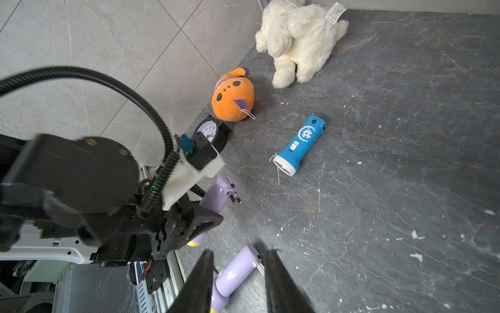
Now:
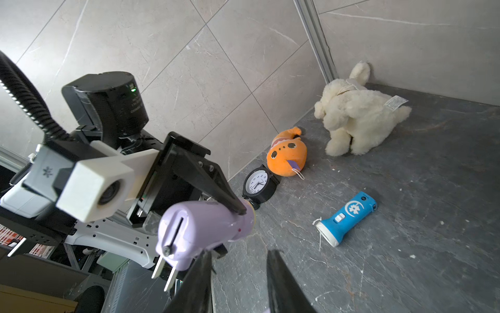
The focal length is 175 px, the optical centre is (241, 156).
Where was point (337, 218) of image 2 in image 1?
[292, 147]
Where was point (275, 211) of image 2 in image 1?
[231, 160]
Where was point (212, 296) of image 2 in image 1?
[179, 263]
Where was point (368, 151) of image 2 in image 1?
[313, 77]
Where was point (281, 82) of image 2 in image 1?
[214, 14]
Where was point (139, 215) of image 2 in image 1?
moved
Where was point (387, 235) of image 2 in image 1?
[337, 151]
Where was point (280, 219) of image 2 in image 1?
[237, 166]
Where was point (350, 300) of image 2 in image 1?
[311, 218]
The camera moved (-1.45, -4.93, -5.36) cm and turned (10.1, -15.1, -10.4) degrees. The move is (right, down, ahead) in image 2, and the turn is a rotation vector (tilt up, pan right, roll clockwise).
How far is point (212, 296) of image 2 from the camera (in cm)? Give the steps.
In image 1: (179, 263)
Lens distortion: small, but non-square pixels can throw off triangulation
Estimated depth ~ 45.7 cm
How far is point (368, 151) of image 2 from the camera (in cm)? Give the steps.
In image 1: (313, 77)
Lens distortion: small, but non-square pixels can throw off triangulation
Estimated depth ~ 42.2 cm
